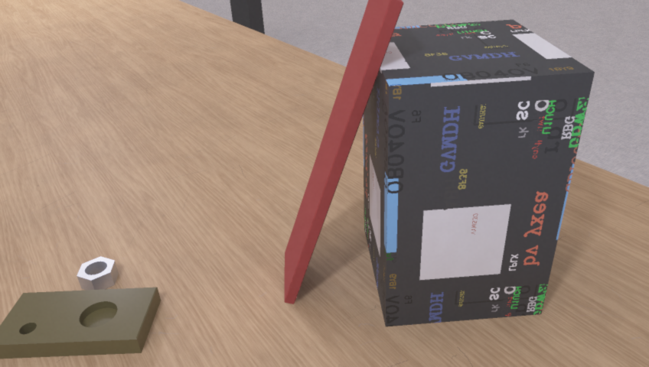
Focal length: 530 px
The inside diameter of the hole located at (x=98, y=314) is 0.019 meters.
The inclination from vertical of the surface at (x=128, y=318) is 90°.
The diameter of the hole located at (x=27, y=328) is 0.008 meters.
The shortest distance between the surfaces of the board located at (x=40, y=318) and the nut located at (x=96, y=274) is 0.008 meters.
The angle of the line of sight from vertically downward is 59°.
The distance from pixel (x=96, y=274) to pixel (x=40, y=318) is 0.048 meters.
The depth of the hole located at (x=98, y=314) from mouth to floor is 0.005 meters.
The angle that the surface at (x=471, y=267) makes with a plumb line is 0°.
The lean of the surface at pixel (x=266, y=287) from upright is 90°.
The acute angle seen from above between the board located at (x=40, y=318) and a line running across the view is 1°.
